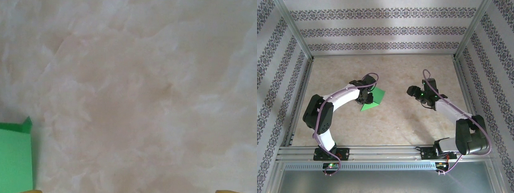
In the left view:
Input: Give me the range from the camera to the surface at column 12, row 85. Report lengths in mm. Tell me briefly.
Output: I'd estimate 317 mm.
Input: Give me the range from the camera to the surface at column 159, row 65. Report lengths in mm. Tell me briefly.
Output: I'd estimate 195 mm.
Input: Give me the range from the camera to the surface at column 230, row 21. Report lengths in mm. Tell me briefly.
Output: I'd estimate 166 mm.
